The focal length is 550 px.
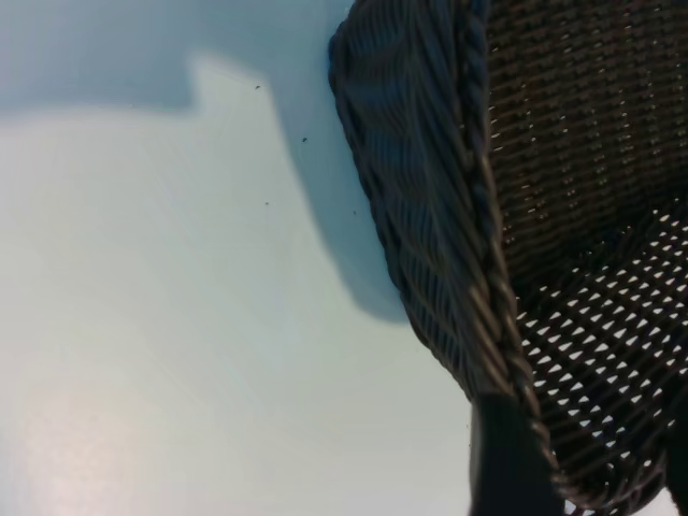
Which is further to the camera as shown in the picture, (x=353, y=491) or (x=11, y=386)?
(x=353, y=491)

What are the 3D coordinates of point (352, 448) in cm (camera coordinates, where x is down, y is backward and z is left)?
(9.7, -26.7, -0.1)

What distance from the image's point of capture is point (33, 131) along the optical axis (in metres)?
0.17

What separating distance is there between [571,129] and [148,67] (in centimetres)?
19.5

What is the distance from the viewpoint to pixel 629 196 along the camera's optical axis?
29.9 cm

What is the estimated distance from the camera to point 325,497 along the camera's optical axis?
264 millimetres

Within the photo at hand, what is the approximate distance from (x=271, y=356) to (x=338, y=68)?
118 millimetres

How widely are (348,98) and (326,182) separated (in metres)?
0.04

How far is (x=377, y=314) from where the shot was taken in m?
0.26

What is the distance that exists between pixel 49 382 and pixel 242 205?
0.09m

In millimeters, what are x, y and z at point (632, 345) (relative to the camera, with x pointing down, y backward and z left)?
(44, -245, -123)

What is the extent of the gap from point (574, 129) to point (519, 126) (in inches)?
1.33

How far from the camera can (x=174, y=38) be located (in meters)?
0.19

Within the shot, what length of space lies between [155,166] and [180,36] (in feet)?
0.14

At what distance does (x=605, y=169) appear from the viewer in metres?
0.29

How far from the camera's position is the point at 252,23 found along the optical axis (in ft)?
0.65

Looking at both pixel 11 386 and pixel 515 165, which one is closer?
pixel 11 386

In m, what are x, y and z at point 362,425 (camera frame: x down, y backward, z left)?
(0.086, -0.268, -0.006)

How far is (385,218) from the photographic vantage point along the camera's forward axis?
0.23 metres

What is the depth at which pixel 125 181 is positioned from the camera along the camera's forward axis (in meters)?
0.19

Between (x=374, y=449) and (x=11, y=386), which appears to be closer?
(x=11, y=386)
